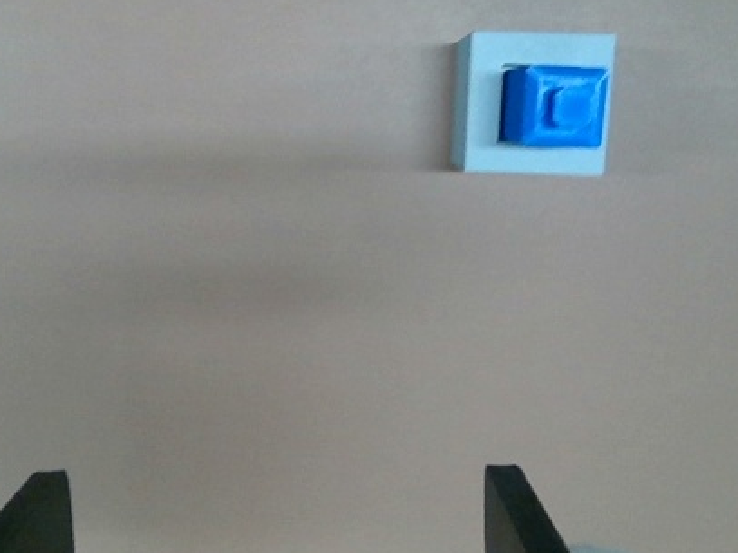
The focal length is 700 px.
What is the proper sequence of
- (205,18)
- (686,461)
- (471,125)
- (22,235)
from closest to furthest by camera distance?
(471,125) → (205,18) → (22,235) → (686,461)

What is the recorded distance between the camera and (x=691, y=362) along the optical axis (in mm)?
569

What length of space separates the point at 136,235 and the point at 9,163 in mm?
116

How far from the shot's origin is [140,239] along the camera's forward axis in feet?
1.792

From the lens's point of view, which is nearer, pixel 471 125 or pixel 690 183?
pixel 471 125

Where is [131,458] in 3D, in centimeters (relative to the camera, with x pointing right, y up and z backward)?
(-20.2, -15.3, -59.0)

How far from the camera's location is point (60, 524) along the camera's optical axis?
135 mm

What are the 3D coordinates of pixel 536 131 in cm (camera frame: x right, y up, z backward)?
(10.2, 9.0, -42.7)

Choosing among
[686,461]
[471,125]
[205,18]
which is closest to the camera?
[471,125]

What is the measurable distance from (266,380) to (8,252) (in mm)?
235

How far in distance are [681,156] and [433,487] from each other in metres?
0.327

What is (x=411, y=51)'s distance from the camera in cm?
51.2

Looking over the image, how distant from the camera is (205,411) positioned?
1.903 feet

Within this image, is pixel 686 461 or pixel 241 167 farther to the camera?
pixel 686 461

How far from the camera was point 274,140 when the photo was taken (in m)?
0.528

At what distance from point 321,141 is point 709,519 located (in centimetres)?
44.2

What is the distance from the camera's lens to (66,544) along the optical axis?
0.137m

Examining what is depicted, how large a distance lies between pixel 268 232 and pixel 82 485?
0.275 m

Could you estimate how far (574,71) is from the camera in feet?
1.423

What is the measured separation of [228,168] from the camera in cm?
53.3

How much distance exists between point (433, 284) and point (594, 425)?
175 millimetres

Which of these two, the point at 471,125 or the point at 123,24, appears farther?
the point at 123,24

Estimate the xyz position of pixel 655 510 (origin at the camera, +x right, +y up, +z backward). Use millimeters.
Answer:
(234, -191, -599)
